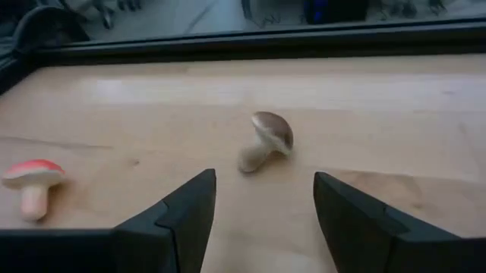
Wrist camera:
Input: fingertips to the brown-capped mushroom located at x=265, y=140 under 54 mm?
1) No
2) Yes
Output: 2
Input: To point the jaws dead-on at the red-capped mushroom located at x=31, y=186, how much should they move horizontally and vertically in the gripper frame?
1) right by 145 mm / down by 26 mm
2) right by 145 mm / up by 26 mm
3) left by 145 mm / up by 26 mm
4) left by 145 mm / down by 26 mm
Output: 4
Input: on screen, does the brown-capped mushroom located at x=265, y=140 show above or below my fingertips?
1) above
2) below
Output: 1
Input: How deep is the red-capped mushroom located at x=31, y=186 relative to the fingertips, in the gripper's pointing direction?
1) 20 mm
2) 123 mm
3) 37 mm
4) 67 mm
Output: 3
